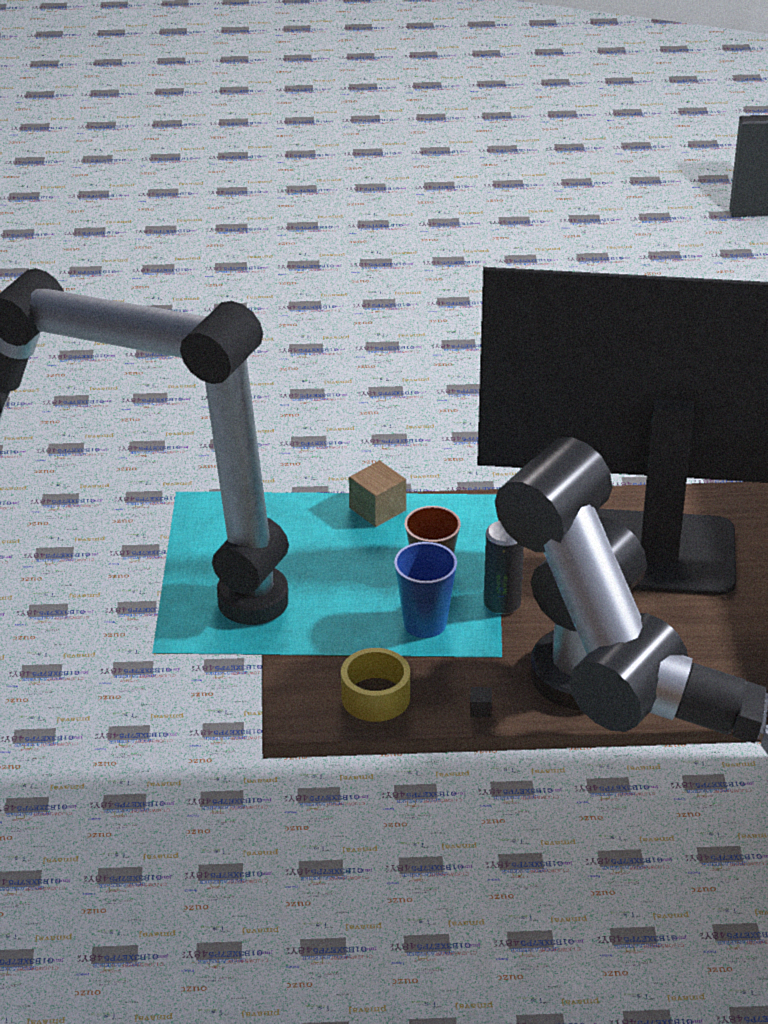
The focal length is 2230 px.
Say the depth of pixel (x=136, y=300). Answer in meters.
4.83 m.
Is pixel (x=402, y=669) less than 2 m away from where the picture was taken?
No.
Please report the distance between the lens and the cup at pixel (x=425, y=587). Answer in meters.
3.02 m.
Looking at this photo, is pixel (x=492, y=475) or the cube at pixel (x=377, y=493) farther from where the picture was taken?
Pixel (x=492, y=475).
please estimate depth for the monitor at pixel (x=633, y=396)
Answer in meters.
3.05 m.
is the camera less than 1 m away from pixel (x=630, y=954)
No.
